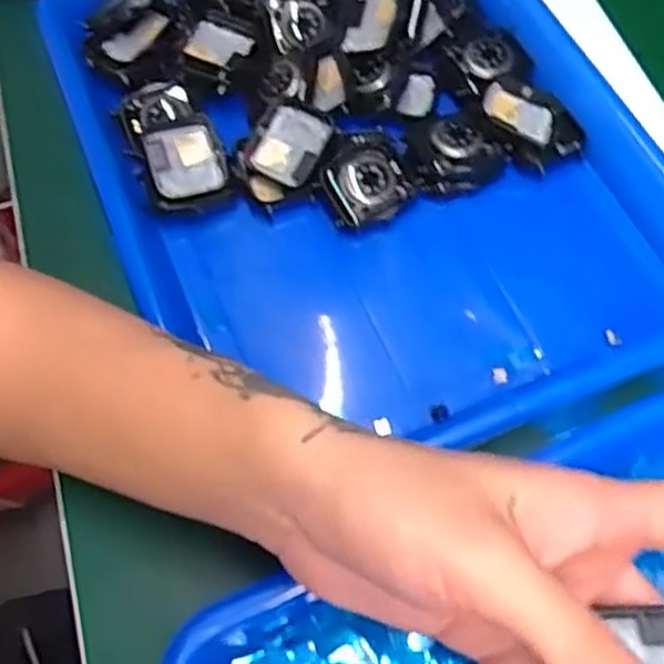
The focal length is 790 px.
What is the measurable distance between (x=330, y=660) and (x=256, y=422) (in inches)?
4.26

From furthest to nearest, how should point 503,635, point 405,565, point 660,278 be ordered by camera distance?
1. point 660,278
2. point 503,635
3. point 405,565

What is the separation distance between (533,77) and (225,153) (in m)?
0.16

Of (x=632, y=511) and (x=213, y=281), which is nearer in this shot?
(x=632, y=511)

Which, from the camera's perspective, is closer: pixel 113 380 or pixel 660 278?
pixel 113 380

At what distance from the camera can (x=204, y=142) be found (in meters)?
0.40

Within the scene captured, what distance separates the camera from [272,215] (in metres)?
0.39

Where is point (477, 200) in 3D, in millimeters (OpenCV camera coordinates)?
(72, -66, 394)

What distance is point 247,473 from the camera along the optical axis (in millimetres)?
252

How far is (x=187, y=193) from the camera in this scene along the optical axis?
38.6cm

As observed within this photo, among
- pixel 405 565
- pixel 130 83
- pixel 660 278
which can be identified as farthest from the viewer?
pixel 130 83

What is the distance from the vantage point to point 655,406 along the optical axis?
0.32 m

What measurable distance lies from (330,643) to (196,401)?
111 mm

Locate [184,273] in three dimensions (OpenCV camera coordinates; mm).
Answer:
(-77, -31, 408)

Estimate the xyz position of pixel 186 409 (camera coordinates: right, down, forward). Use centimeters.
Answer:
(-4.9, 2.6, 26.6)

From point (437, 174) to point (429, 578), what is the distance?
8.80 inches

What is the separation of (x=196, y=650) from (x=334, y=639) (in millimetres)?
52

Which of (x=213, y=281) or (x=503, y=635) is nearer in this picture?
(x=503, y=635)

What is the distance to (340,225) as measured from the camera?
38.1cm

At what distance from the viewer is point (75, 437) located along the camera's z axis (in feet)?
0.95

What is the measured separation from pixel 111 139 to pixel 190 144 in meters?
0.04

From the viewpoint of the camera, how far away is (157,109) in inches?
15.79

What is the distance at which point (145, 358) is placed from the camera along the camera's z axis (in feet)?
0.93
